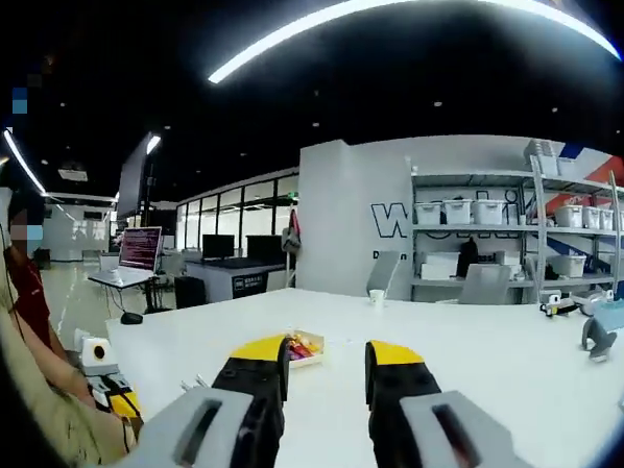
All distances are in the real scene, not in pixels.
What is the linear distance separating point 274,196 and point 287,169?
60.9 cm

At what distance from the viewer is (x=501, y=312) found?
69.4cm

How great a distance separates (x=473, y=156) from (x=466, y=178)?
64.5 centimetres

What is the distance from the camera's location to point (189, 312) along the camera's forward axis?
2.644 ft

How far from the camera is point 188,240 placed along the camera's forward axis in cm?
573.8

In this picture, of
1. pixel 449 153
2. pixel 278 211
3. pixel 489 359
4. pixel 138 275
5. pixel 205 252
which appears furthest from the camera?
pixel 278 211

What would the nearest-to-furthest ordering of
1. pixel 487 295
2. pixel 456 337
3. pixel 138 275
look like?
pixel 456 337 → pixel 138 275 → pixel 487 295

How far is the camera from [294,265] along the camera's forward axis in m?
3.231

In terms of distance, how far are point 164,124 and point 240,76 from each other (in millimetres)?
1505

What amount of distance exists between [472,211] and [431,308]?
1483 millimetres

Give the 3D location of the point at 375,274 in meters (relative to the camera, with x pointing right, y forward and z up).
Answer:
(0.564, 1.893, -0.364)

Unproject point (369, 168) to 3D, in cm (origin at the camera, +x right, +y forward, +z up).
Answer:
(83.0, 301.9, 95.9)

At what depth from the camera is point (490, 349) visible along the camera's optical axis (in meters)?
0.419

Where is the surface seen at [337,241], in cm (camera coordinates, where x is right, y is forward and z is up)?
(34.7, 297.5, -9.9)

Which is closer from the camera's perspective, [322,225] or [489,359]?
[489,359]

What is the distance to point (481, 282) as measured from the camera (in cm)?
146.9

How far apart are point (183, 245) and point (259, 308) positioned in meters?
5.920

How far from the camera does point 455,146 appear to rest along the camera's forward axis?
2.378 m

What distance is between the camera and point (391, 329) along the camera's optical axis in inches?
27.97

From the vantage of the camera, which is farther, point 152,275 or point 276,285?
point 276,285

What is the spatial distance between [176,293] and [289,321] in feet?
8.189

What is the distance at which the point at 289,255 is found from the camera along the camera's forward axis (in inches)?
125.16

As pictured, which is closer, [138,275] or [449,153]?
[138,275]
